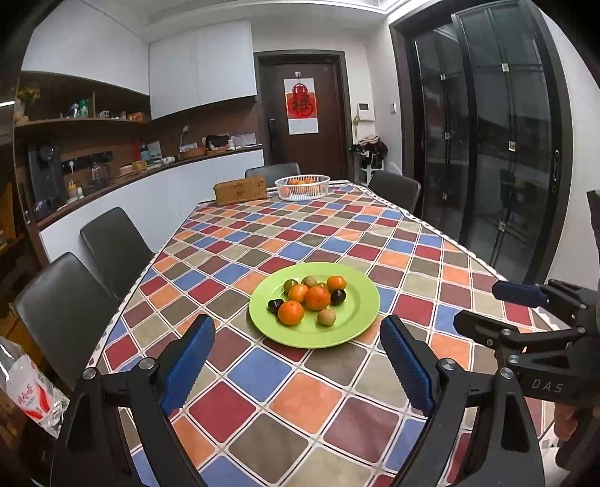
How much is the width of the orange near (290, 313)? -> Maybe 4.0 centimetres.
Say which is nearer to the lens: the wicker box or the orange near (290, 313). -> That would be the orange.
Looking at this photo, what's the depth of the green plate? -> Somewhere near 35.1 centimetres.
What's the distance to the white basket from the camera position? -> Maybe 100.9 centimetres.
